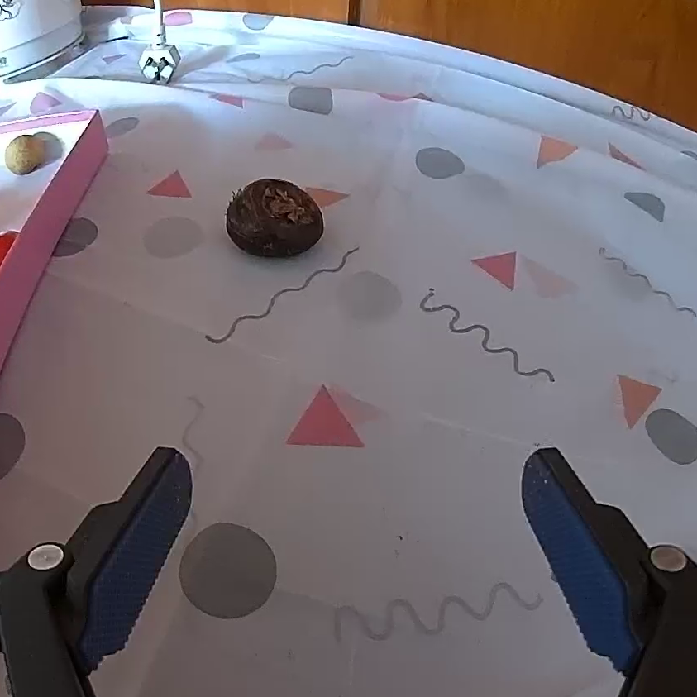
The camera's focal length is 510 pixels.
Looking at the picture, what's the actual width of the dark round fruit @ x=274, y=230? 4.5 centimeters
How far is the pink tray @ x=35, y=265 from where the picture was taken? 20.3 centimeters
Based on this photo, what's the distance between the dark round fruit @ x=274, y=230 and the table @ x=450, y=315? 8.7 centimeters
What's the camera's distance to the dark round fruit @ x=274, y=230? 22.3 centimeters
